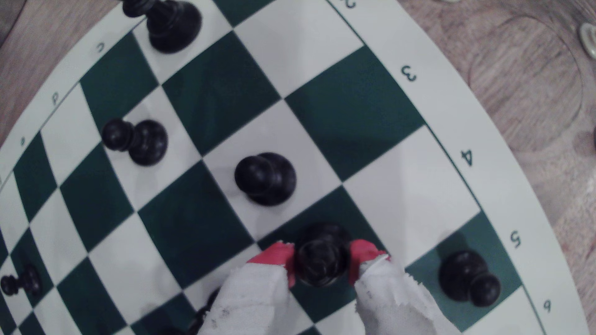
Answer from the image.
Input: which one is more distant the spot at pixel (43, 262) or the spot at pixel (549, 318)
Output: The spot at pixel (43, 262).
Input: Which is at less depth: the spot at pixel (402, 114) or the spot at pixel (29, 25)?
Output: The spot at pixel (402, 114).
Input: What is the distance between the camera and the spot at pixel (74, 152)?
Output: 14.8 cm.
